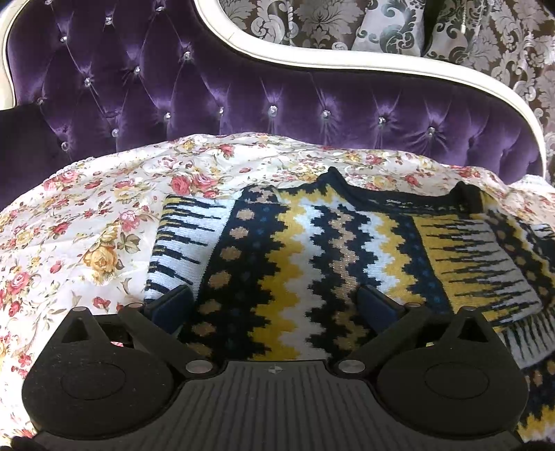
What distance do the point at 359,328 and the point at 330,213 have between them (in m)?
0.092

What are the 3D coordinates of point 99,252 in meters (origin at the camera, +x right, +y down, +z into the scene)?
(-0.117, 0.014, 0.145)

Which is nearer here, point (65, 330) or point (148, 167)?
point (65, 330)

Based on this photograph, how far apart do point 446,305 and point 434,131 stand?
37.1 centimetres

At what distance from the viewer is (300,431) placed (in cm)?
4.0

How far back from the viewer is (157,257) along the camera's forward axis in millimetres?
148

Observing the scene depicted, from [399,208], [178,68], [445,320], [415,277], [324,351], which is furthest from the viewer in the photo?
[178,68]

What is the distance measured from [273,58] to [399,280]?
419 millimetres

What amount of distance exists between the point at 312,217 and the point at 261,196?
5.6cm

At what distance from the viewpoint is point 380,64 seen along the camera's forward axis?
1.159 feet

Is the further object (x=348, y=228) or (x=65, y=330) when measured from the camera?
(x=348, y=228)

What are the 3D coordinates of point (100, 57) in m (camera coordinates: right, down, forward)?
(-0.311, -0.313, 0.304)

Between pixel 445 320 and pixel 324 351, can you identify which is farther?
pixel 324 351

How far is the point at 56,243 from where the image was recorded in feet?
0.568

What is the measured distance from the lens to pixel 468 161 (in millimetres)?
369

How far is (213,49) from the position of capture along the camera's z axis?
0.366m

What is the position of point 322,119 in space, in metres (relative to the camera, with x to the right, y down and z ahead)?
(0.081, -0.189, 0.402)

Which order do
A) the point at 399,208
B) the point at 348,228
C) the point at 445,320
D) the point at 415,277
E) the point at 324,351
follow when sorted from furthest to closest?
the point at 399,208, the point at 348,228, the point at 415,277, the point at 324,351, the point at 445,320

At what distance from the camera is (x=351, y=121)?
1.289ft

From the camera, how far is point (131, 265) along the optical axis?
15.5cm

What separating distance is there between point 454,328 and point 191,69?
48.2cm

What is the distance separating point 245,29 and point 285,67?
12.2 cm

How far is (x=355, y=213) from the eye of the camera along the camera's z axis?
18.7 centimetres
